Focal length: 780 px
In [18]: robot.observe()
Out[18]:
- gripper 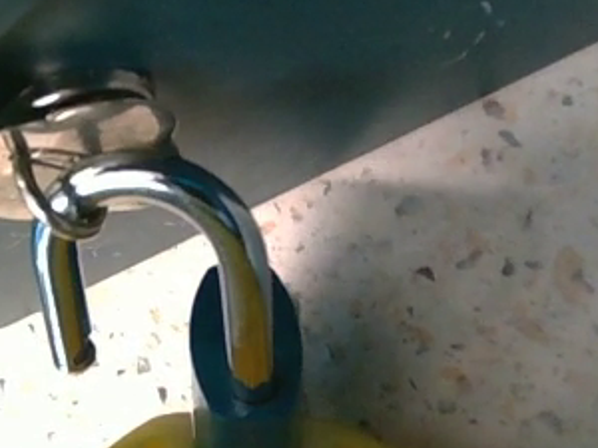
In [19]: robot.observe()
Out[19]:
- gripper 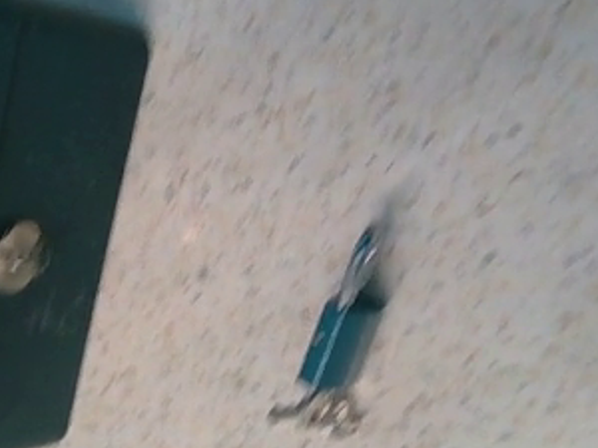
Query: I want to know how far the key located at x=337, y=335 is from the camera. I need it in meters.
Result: 0.215
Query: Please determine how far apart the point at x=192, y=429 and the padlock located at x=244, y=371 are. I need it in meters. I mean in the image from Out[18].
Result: 0.020
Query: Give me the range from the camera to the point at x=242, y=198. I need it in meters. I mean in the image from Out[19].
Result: 0.257
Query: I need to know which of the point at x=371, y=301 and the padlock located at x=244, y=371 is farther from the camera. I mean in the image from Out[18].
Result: point at x=371, y=301
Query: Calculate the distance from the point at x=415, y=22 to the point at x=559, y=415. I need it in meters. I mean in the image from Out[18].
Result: 0.044
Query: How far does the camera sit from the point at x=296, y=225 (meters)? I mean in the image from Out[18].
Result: 0.104
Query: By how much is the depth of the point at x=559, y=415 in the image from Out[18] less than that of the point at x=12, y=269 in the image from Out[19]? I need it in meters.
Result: 0.170
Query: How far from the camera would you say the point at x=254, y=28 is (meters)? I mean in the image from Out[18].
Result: 0.061
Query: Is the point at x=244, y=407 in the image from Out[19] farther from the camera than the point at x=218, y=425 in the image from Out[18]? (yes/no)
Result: yes
